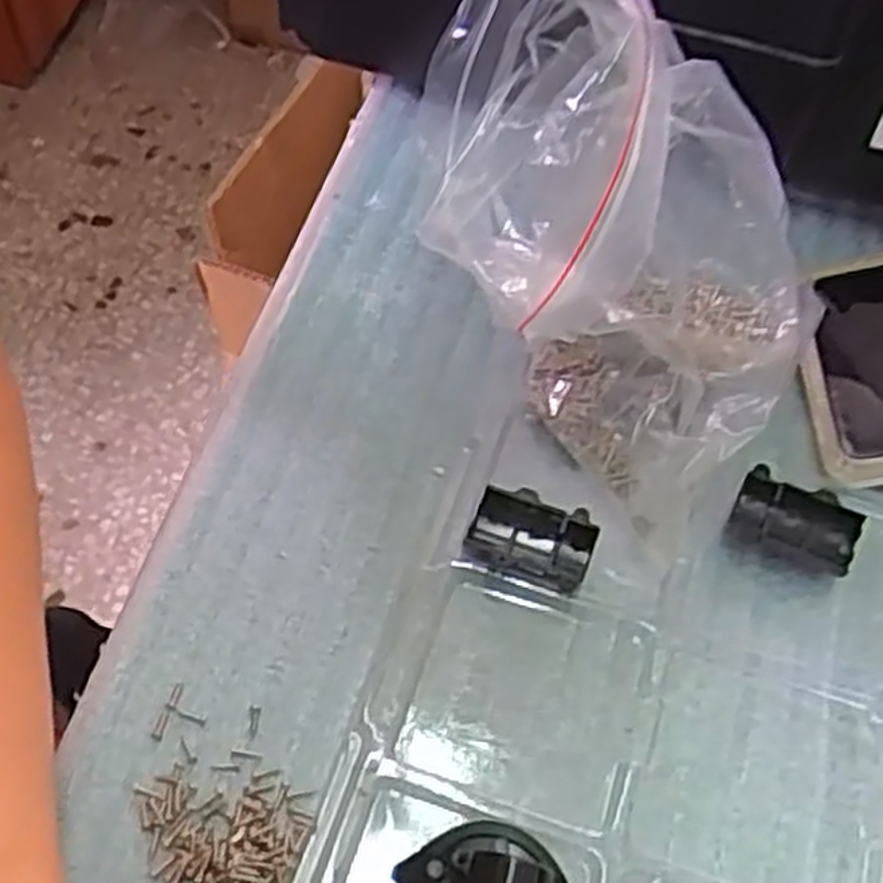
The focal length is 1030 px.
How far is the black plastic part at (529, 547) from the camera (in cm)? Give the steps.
Endpoints: (472, 519), (590, 562)
Actual size ~ 3.9 cm
Apparent size = sqrt((590 - 472)**2 + (562 - 519)**2) = 126 px
Distance = focal length * actual size / apparent size = 1030 * 3.9 / 126 = 31.9 cm
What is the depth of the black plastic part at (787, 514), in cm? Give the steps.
Endpoints: (735, 500), (855, 549)
Actual size ~ 4.0 cm
Apparent size = sqrt((855 - 735)**2 + (549 - 500)**2) = 130 px
Distance = focal length * actual size / apparent size = 1030 * 4.0 / 130 = 31.7 cm
